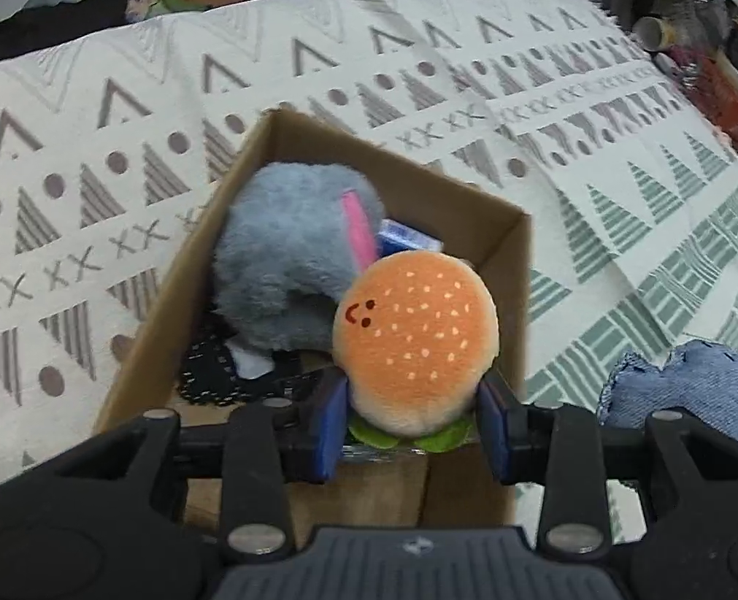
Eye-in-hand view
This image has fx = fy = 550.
**Give the depth of the grey plush near 291,260 relative to the camera. Report lengths in inches. Number only.**
8.7

**Please report how much more distance separates the camera from the patterned blanket near 641,171 than from the burger plush near 414,337. Report lengths in inches. Number only.**
14.0

**Compare the depth of the cardboard box near 512,274 and the heart near 685,390; which is closer to the camera?**
heart

**Now determine: the spot at 485,515 or the spot at 77,384, which is farther from the camera?**
spot at 77,384

**Compare the spot at 509,307 with the spot at 52,143: which one is closer to the camera?**
spot at 509,307

